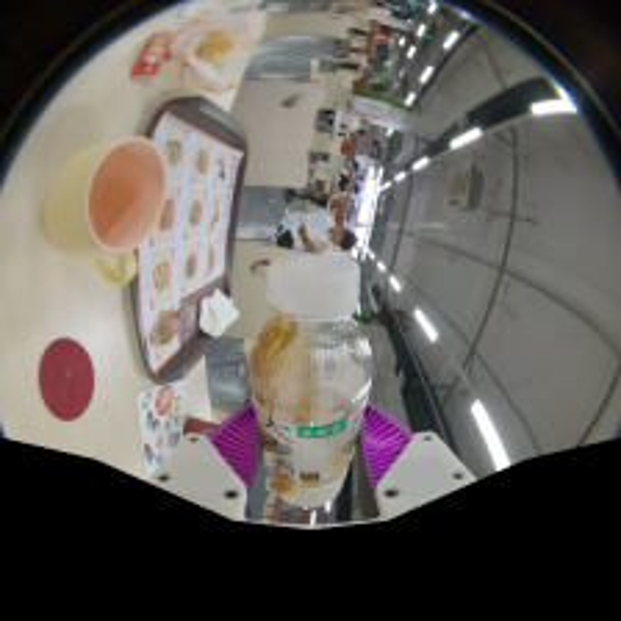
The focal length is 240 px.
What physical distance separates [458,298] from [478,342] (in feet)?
3.700

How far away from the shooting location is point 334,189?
4.215m

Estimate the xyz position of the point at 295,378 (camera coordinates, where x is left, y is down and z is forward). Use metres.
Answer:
(0.006, 0.026, 0.088)

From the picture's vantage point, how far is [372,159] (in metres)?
6.307

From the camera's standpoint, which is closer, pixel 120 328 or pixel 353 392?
pixel 353 392

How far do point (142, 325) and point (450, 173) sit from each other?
530.0 centimetres

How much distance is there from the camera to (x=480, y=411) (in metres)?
1.920

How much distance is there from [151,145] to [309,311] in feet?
0.553

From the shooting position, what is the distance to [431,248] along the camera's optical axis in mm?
5404

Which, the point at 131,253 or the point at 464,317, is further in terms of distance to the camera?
the point at 464,317

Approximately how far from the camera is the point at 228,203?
432 millimetres

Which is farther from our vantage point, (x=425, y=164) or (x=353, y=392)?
(x=425, y=164)

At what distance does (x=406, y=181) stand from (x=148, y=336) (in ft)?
26.446

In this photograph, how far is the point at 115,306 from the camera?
211 mm

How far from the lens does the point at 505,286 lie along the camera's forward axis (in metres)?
2.791

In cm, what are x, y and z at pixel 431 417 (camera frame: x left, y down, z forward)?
(-214.1, 191.5, 362.1)

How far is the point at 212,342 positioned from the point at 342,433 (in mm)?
418

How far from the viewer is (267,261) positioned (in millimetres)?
669

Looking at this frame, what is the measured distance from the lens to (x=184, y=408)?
0.421 meters

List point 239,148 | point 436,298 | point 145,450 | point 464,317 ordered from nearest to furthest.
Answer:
point 145,450
point 239,148
point 464,317
point 436,298

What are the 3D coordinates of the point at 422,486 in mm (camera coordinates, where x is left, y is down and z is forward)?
(-40, 63, 61)

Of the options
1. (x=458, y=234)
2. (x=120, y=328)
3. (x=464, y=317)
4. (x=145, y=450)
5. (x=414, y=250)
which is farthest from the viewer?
(x=414, y=250)

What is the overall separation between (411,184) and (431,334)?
199.83 inches
